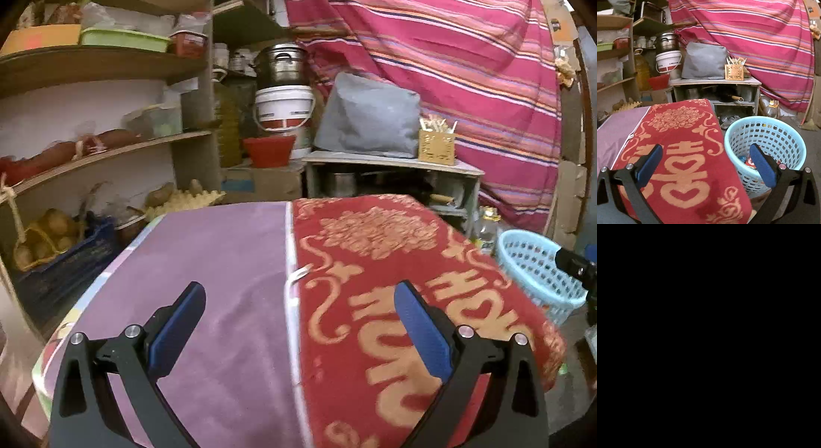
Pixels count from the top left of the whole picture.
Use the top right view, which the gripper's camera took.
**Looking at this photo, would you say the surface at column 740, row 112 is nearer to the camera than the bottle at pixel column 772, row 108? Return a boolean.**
False

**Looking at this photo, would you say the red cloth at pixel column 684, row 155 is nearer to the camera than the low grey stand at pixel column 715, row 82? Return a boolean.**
True

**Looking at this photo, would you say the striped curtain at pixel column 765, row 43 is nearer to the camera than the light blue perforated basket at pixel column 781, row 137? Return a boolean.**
False

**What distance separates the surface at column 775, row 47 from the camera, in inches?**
Its depth is about 32.9 inches.

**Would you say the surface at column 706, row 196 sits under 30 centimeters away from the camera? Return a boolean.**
True

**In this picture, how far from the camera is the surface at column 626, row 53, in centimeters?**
Somewhere near 67.0 centimeters.

